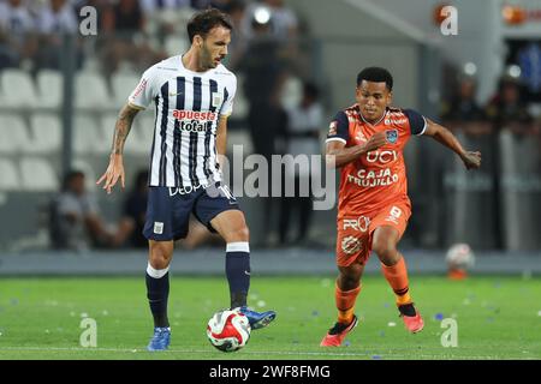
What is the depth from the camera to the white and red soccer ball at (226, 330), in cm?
1145.3
